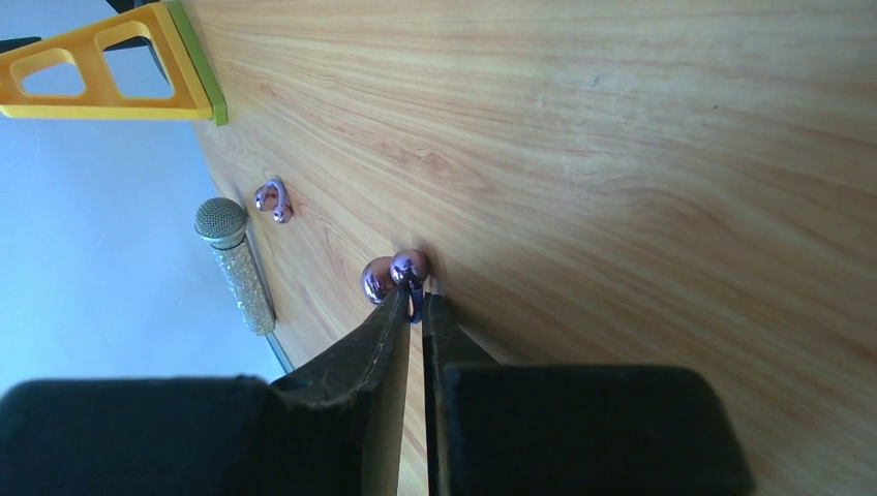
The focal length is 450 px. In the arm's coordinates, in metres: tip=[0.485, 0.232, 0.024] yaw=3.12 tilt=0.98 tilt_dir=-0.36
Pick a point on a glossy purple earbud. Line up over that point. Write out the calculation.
Glossy purple earbud: at (393, 275)
Spot straight below the gripper: (431, 292)
Error right in the image ≈ -0.007 m
Error up in the image ≈ 0.008 m
Image right, in the arm's axes = (cos(yaw), sin(yaw)) = (cos(3.12), sin(3.12)) = (-1.000, 0.022)
Image up, in the arm's axes = (-sin(yaw), cos(yaw)) = (-0.022, -1.000)
Move = error right * image right + error up * image up = -0.007 * (-1.000, 0.022) + 0.008 * (-0.022, -1.000) = (0.007, -0.008) m
Goal = tip + move = (0.485, 0.232) + (0.007, -0.008) = (0.492, 0.224) m
Length of the move = sqrt(0.007^2 + (-0.008)^2) = 0.011 m
Lined up to begin with (within 0.02 m)? 0.011 < 0.02, so yes
